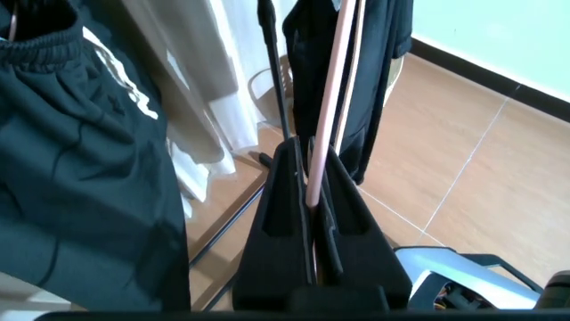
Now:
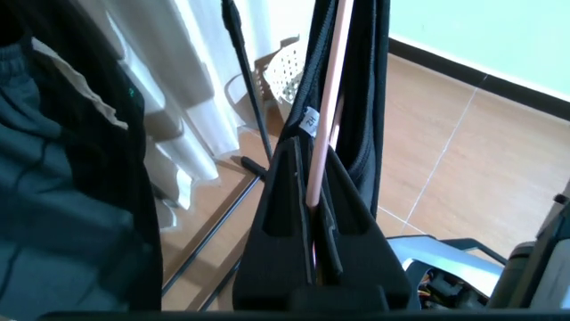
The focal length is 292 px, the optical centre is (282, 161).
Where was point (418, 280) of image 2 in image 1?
[435, 293]
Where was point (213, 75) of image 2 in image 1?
[238, 69]
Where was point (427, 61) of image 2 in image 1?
[456, 67]
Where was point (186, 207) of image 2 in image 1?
[202, 199]
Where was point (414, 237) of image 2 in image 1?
[433, 248]
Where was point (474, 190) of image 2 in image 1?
[497, 204]
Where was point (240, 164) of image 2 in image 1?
[257, 160]
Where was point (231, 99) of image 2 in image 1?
[253, 94]
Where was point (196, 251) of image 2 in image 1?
[210, 243]
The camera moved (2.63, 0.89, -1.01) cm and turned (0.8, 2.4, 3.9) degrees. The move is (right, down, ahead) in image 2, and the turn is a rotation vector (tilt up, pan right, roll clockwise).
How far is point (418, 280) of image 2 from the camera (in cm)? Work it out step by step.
In image 1: (435, 293)
Lens distortion: small
Without the rotation = (435, 293) rotated by (-0.8, -2.4, -3.9) degrees = (429, 285)
Disparity in x = 429 - 418 = 11 px
Pixels from centre = 429 - 282 = 147 px
Depth = (focal length * move right - pixels from centre * move ahead) / disparity = (292 * 2.63 - 147 * (-1.01)) / 11 = (767.96 - (-148.47)) / 11 = 916.43 / 11 = 83.3 cm
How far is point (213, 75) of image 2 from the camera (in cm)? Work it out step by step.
In image 1: (238, 69)
Lens distortion: small
Without the rotation = (238, 69) rotated by (-0.8, -2.4, -3.9) degrees = (220, 76)
Disparity in x = 220 - 213 = 7 px, too small to triangulate
Depth ≈ 106.4 cm
